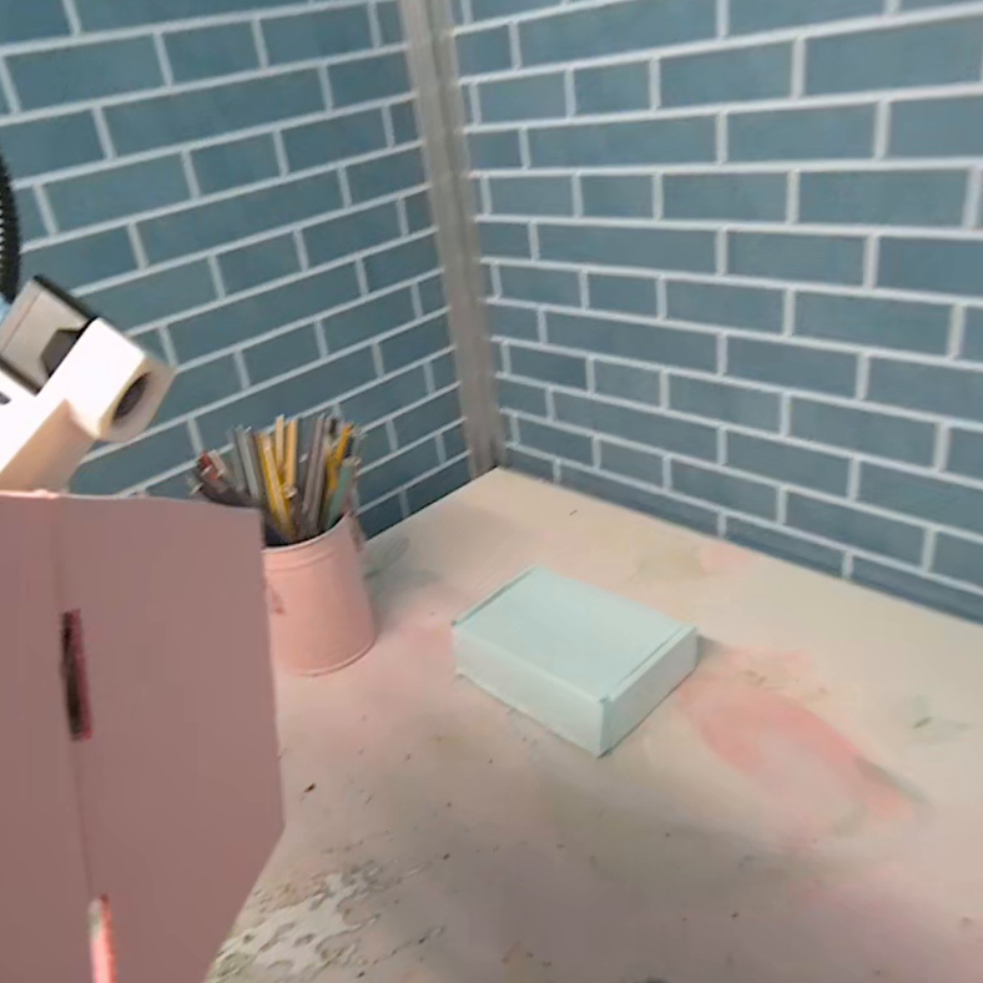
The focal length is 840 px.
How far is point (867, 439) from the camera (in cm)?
66.9
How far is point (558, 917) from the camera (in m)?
0.48
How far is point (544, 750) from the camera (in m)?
0.59
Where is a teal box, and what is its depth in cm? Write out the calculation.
Location: (570, 650)
Endpoints: (479, 603), (662, 700)
Size in pixels = sqrt((662 - 479)^2 + (700 - 603)^2) = 207 px
Actual size ≈ 15.6 cm
Distance from the camera = focal length * actual size / size in pixels = 840 * 15.6 / 207 = 63.3 cm
